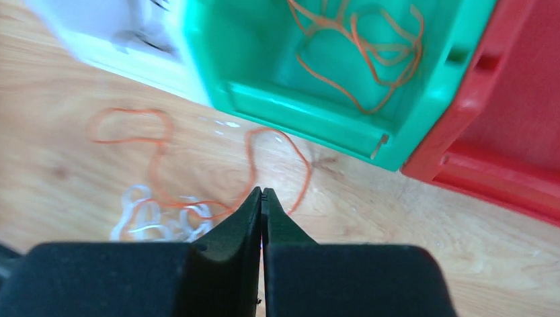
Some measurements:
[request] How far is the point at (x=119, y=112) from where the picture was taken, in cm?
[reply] It's 25.4 centimetres away.
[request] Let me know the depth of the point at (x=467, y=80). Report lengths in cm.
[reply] It's 10.6 centimetres away.
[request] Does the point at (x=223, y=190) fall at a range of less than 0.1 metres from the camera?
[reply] No.
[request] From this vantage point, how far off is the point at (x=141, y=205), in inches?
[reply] About 10.4 inches from the camera.
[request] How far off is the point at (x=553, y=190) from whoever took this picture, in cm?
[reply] It's about 13.3 centimetres away.
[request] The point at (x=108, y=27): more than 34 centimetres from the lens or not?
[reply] No.
